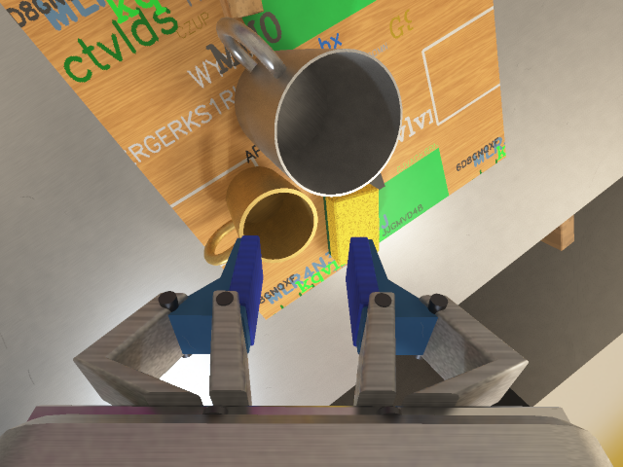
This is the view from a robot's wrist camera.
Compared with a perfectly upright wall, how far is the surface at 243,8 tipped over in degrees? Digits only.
90
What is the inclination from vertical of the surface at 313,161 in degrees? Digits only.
1
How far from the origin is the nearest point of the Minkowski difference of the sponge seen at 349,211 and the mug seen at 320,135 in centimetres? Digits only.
6
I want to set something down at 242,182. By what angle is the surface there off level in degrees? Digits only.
87
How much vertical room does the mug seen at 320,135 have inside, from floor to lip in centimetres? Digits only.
12
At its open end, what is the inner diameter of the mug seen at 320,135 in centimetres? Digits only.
9
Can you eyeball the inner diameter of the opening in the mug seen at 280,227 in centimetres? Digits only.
6
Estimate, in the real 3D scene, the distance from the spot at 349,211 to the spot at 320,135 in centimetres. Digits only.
9
